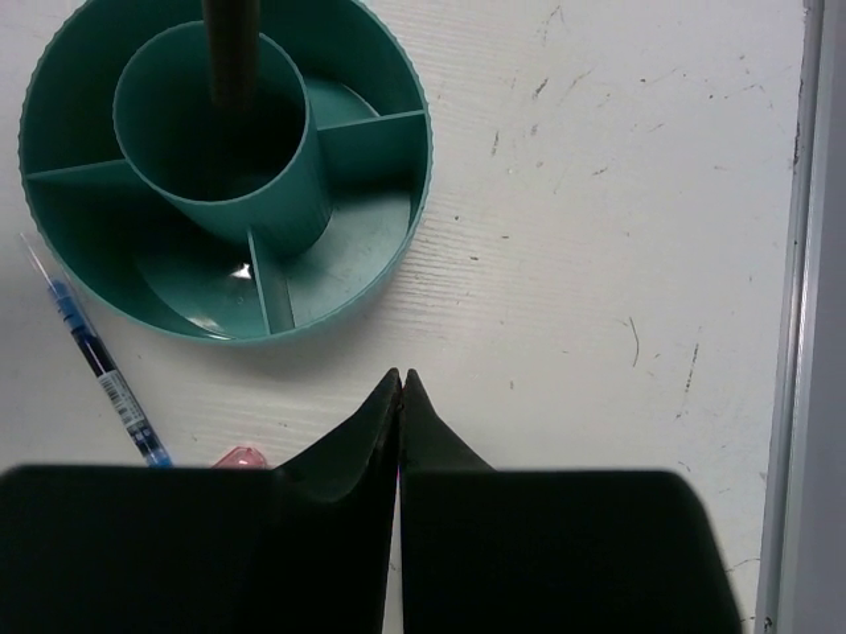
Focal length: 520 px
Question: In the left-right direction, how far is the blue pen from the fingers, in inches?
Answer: 6.4 inches left.

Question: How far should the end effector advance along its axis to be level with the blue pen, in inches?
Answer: Around 2.9 inches.

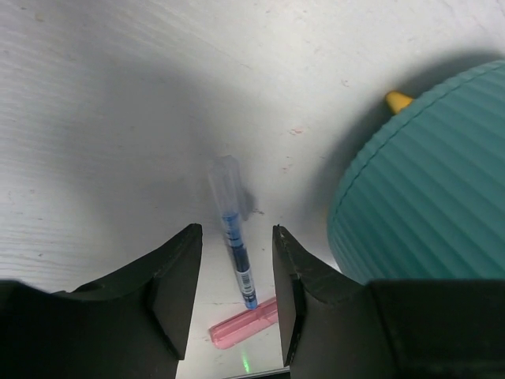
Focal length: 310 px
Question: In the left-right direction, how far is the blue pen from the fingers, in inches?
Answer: 0.2 inches left.

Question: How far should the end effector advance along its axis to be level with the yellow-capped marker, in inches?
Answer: Around 1.5 inches.

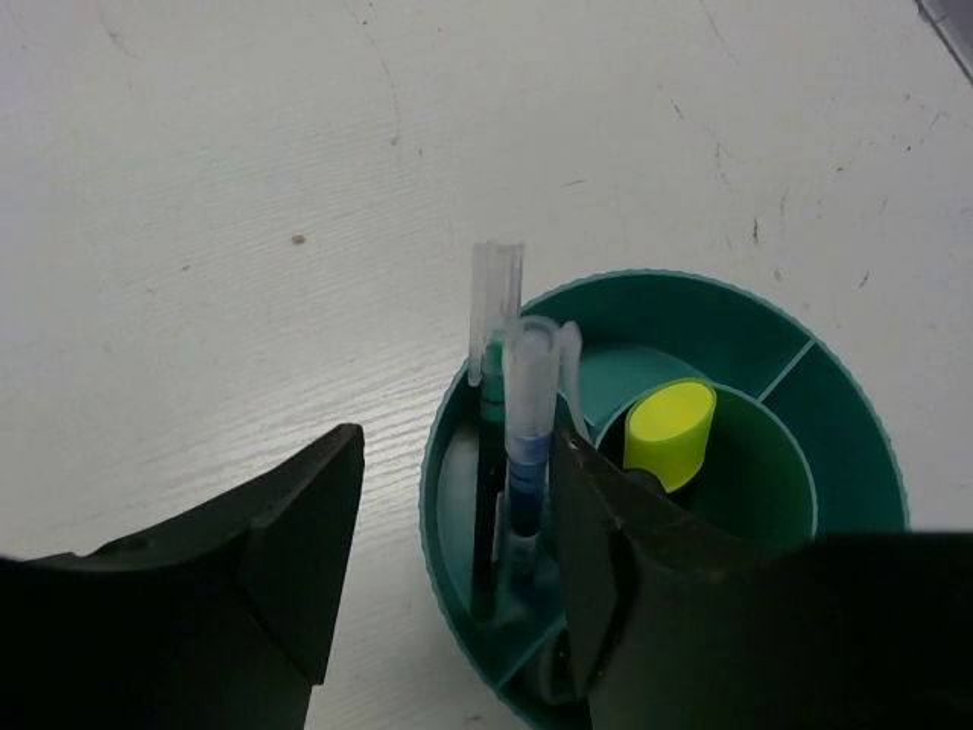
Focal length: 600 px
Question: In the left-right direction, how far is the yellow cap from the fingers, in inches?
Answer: 2.1 inches right.

